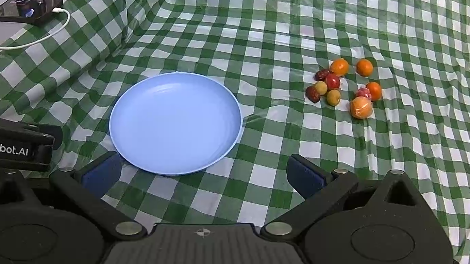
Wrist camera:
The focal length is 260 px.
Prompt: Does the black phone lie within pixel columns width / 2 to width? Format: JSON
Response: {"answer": "no"}

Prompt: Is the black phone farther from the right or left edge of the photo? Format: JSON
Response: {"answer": "right"}

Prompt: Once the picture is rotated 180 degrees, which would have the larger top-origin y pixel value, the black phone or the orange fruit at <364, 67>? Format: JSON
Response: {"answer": "the black phone"}

